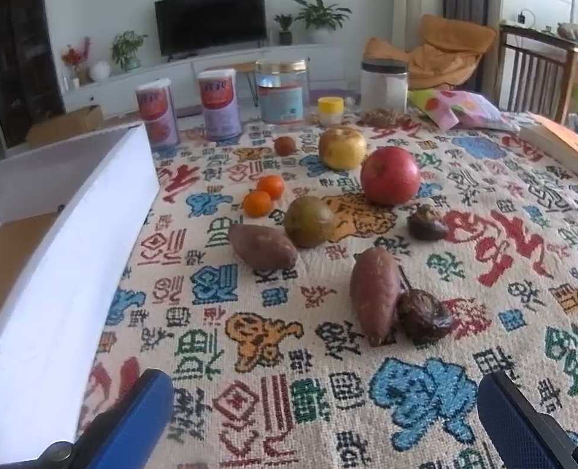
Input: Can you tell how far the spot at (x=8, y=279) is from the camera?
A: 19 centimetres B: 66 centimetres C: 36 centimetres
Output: C
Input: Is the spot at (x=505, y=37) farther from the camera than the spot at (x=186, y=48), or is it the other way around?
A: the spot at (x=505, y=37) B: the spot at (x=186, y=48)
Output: B
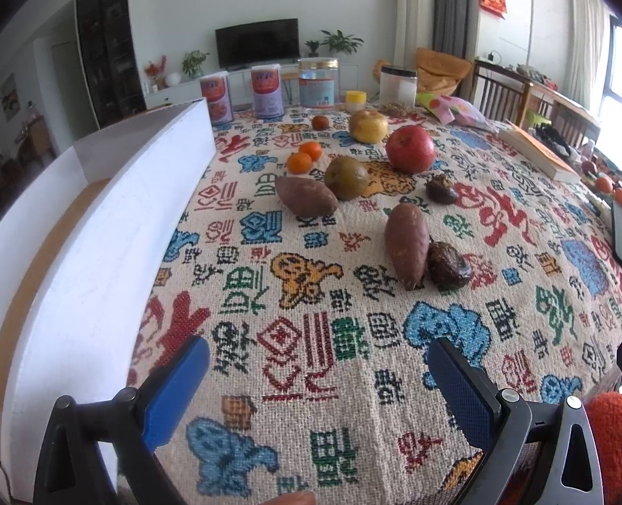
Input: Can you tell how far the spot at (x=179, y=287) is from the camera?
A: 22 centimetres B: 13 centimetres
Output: A
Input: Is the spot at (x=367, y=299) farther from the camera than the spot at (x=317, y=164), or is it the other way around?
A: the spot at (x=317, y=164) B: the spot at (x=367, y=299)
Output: A
